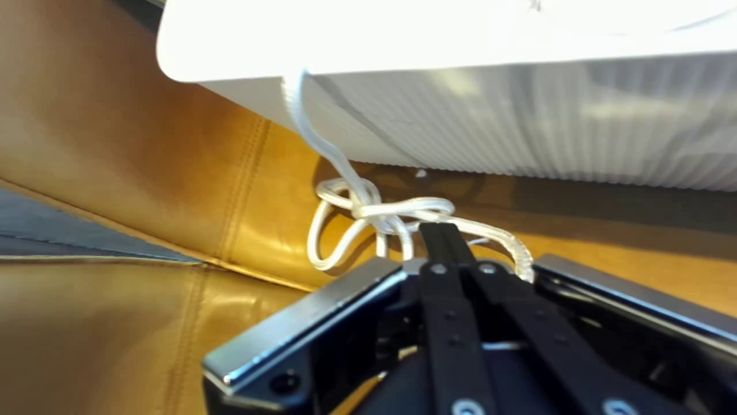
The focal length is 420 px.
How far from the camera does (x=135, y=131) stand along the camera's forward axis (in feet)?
0.901

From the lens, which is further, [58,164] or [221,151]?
[221,151]

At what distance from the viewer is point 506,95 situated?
155 millimetres

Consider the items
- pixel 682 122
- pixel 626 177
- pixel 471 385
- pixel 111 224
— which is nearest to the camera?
pixel 471 385

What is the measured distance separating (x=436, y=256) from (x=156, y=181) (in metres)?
0.225

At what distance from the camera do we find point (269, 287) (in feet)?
1.067

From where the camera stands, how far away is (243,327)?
320mm

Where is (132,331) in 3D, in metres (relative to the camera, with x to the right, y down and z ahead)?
(-0.164, 0.087, 0.295)

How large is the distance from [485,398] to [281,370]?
0.137 ft

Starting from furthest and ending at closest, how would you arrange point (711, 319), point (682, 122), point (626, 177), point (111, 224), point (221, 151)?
1. point (221, 151)
2. point (111, 224)
3. point (626, 177)
4. point (682, 122)
5. point (711, 319)

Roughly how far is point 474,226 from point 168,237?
0.210 meters

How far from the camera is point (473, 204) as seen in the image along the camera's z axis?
0.284 meters

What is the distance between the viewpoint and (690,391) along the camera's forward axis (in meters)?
0.096

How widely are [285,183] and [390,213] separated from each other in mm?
108

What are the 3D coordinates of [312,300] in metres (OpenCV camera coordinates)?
(-0.014, 0.024, 0.111)

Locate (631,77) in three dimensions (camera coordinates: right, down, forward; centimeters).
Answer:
(7.9, -3.9, 12.6)

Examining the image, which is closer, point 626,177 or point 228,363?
point 228,363

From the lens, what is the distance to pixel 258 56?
192 mm

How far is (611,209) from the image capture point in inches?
9.73

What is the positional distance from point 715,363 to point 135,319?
0.317 m

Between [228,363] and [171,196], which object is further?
[171,196]

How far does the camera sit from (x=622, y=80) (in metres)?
0.130

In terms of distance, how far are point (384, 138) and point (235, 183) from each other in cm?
13.8
